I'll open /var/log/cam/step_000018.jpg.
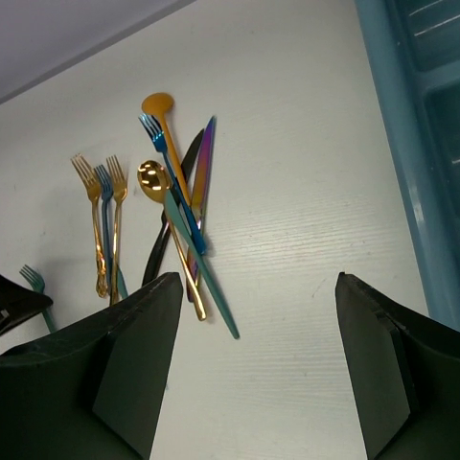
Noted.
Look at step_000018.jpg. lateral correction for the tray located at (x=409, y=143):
right
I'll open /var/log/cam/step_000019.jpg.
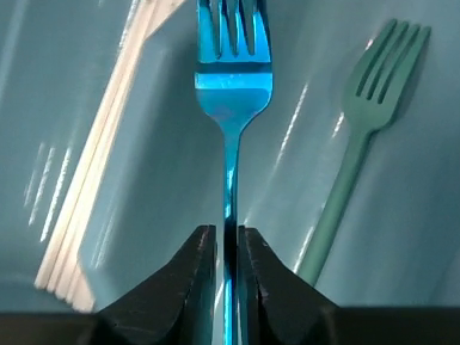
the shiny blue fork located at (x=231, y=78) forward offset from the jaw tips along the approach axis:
4 centimeters
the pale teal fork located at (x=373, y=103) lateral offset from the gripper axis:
right by 6 centimeters
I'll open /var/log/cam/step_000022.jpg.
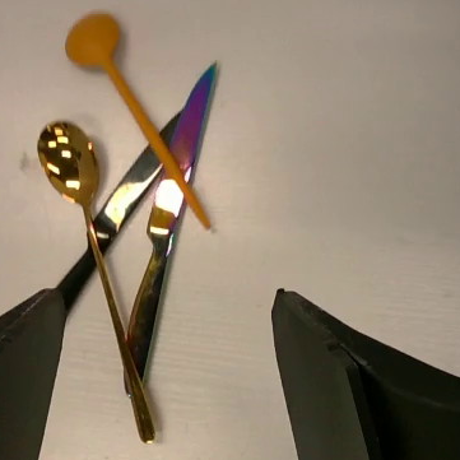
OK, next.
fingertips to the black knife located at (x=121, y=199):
19 centimeters
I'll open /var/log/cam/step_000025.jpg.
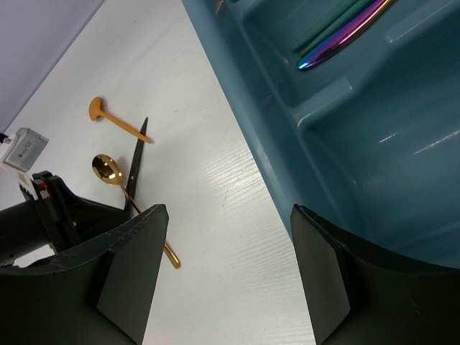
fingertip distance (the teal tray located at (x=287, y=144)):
8 centimeters
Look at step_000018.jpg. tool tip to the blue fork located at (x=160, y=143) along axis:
31 centimeters
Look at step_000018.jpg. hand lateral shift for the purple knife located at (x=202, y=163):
left by 6 centimeters
